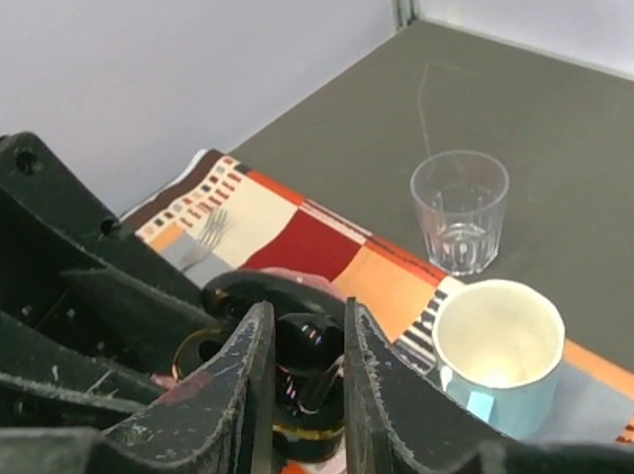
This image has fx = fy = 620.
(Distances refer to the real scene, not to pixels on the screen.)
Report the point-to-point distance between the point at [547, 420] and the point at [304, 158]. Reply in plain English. I'd say 411 mm.
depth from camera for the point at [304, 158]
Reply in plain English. 736 mm from the camera.
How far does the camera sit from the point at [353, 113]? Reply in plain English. 783 mm or so.
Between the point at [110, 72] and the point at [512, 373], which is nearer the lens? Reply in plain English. Closer: the point at [512, 373]
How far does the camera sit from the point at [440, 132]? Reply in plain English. 722 mm from the camera.
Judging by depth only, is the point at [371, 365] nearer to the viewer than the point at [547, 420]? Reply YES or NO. YES
